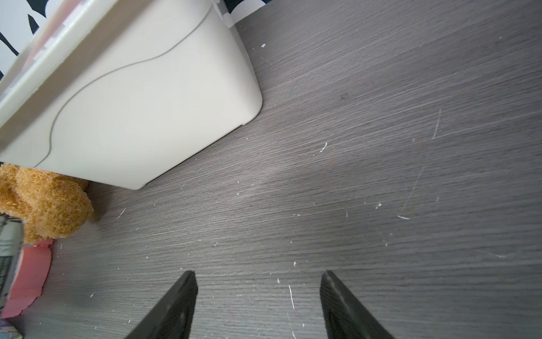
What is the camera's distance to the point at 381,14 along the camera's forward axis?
23.2 centimetres

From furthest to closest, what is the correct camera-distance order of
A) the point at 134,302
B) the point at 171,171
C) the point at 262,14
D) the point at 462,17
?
the point at 262,14 → the point at 171,171 → the point at 134,302 → the point at 462,17

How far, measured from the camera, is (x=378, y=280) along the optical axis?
0.143 metres

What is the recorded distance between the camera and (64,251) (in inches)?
15.07

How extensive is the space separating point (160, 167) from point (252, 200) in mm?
155

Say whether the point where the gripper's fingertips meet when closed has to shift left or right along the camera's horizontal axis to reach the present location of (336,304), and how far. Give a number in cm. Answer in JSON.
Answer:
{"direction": "right", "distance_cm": 2.7}

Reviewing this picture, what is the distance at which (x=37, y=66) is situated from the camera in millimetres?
130

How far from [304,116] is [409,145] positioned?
0.108 metres

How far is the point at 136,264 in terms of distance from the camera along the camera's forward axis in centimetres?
26.9

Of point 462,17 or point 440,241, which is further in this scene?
point 462,17

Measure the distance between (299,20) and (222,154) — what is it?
23.4cm

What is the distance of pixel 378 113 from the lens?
0.189m

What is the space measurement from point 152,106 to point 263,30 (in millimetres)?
251

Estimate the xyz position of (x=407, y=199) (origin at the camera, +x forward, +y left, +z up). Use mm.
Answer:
(153, -117, -22)

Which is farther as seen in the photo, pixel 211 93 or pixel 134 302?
pixel 134 302

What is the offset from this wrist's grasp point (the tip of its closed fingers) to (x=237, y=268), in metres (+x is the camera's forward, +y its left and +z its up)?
(0.104, 0.028, -0.045)

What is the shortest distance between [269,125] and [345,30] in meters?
0.155

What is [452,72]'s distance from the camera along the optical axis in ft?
0.565

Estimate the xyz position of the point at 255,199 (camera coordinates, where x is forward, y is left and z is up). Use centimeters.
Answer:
(21.9, 0.9, -3.1)

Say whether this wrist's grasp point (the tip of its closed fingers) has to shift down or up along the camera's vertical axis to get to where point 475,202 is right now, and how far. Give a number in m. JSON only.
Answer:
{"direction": "up", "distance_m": 0.030}

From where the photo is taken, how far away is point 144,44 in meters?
0.146

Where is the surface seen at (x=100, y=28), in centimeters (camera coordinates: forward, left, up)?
(13.0, 11.2, 9.1)

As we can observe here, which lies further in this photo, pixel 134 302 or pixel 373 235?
pixel 134 302

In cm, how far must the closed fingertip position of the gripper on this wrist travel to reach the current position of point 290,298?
9.2

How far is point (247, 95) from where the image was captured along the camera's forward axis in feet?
0.744

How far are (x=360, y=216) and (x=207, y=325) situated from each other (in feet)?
0.591

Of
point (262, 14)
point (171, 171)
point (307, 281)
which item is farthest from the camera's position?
point (262, 14)
